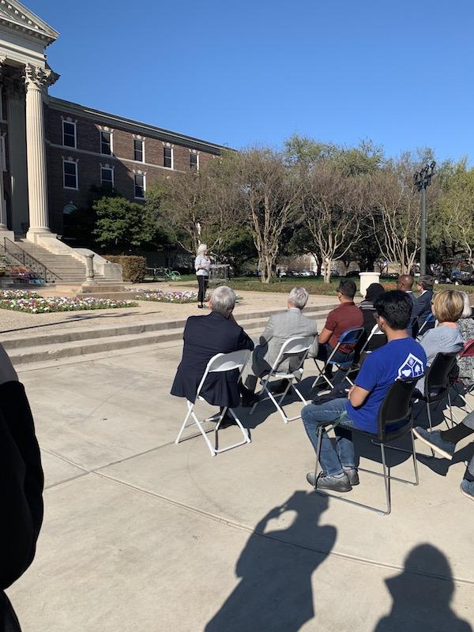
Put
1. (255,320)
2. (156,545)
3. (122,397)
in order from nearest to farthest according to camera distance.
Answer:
(156,545) < (122,397) < (255,320)

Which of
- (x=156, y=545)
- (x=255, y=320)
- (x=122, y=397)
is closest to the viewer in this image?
(x=156, y=545)

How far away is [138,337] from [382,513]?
7335mm

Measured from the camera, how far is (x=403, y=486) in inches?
152

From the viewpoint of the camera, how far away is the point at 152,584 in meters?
2.62

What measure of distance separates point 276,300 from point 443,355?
14.3 meters

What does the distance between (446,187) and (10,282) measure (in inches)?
1246

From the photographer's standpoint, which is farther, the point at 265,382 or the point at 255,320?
the point at 255,320

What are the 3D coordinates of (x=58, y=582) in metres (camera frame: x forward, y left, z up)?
(2.63, 0.94, -1.40)

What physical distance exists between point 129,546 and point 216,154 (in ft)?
178

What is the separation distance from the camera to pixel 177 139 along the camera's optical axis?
4950 centimetres

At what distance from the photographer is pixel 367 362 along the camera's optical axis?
3.60 meters

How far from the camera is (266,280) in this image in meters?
31.0

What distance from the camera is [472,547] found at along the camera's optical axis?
2.99 m

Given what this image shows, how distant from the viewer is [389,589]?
102 inches

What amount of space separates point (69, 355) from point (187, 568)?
650 centimetres

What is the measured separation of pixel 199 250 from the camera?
14.9m

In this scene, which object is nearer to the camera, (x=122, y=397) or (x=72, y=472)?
(x=72, y=472)

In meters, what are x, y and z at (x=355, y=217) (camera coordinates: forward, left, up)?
(32.97, -7.83, 6.48)

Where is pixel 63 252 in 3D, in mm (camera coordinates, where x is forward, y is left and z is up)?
(30062, 10416, 3820)

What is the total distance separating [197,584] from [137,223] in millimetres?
38967

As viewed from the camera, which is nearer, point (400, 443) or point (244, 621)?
point (244, 621)

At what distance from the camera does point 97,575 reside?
2.70 metres
